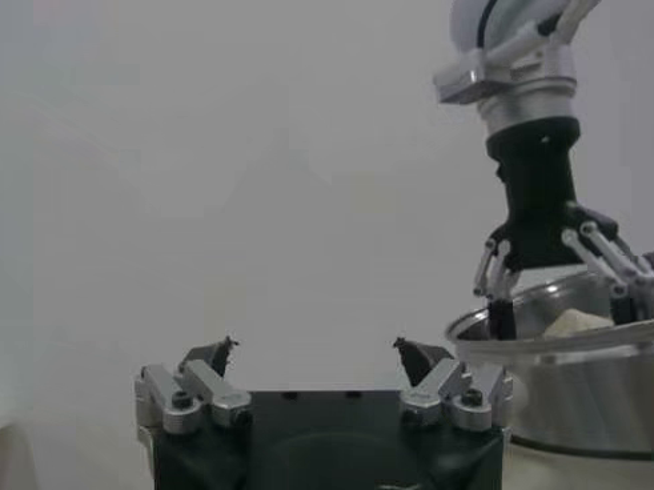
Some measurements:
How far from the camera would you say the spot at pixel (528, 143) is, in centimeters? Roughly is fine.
It's 35 centimeters away.
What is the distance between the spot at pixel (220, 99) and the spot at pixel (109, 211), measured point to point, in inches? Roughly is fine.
I'd say 9 inches.
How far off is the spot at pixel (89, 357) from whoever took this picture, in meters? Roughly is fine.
Estimated at 0.60 meters.
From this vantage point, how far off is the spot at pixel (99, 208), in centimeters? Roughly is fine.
60 centimeters, roughly.
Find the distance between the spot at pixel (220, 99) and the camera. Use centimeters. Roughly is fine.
I'd say 60 centimeters.
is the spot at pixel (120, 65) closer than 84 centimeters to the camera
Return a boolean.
True
